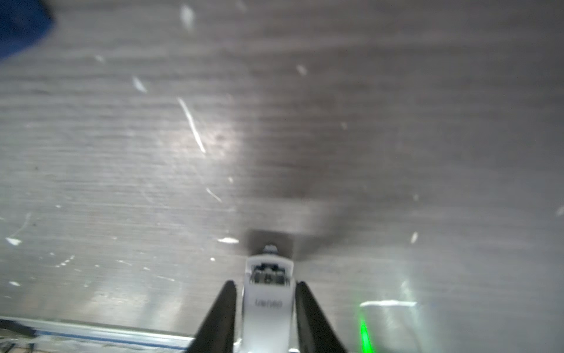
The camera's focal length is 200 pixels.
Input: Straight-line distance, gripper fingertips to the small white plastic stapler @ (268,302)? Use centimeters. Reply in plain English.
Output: Estimated at 1.2 centimeters.
